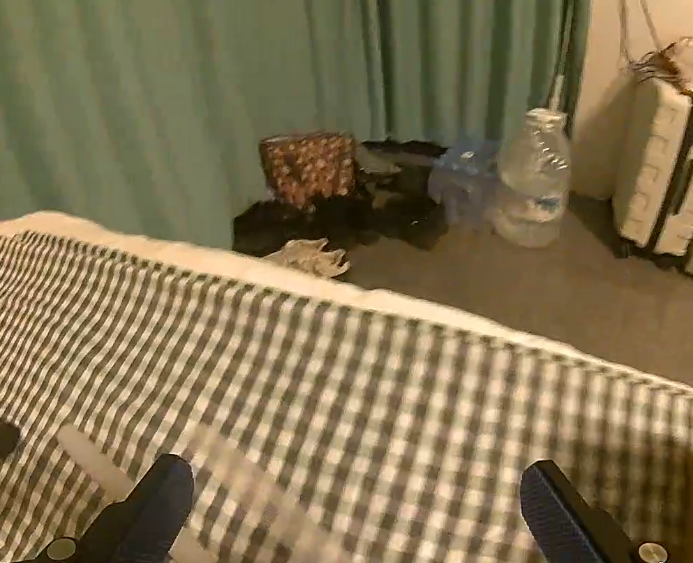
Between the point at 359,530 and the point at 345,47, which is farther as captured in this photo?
the point at 345,47

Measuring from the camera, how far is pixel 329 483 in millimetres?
246

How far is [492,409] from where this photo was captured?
0.874 feet

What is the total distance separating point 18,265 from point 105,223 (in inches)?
17.73

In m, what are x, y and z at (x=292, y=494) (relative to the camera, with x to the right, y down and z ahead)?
(-0.034, 0.131, 0.244)

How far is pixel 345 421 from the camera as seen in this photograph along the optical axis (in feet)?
0.906

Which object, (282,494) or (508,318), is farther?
(508,318)

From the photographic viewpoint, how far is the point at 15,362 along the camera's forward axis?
34.4 cm

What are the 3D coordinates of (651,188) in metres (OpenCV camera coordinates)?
(0.974, -0.340, 1.120)

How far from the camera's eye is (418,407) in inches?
10.85

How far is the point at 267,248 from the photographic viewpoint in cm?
133.8

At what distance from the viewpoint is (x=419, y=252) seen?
1355 mm

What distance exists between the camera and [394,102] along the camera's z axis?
182.5 cm

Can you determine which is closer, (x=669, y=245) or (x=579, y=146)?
(x=669, y=245)

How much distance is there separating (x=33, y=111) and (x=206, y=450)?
2.528 feet

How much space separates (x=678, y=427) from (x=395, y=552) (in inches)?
8.66

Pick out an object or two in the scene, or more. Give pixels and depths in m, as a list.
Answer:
- checked cloth (428,465): 0.247 m
- white stick (97,462): 0.263 m

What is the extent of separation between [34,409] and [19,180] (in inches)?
24.85
